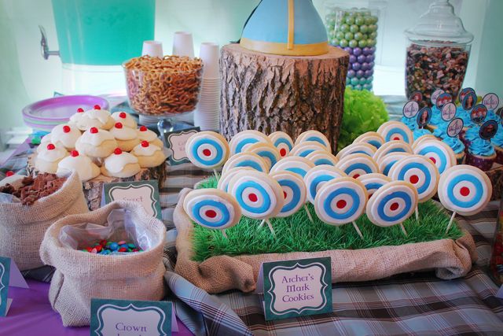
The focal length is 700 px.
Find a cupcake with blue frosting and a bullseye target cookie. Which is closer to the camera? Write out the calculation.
Cupcake with blue frosting: pixel (481, 154), depth: about 113.6 cm
Bullseye target cookie: pixel (212, 208), depth: about 85.8 cm
Compare the depths: 85.8 < 113.6
Closer to the camera: bullseye target cookie
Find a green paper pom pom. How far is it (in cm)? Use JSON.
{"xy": [360, 115], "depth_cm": 129.3}
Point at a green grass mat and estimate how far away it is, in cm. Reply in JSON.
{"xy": [317, 234], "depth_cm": 93.3}
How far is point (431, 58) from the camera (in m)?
1.400
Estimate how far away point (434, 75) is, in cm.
141.0
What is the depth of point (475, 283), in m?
0.915
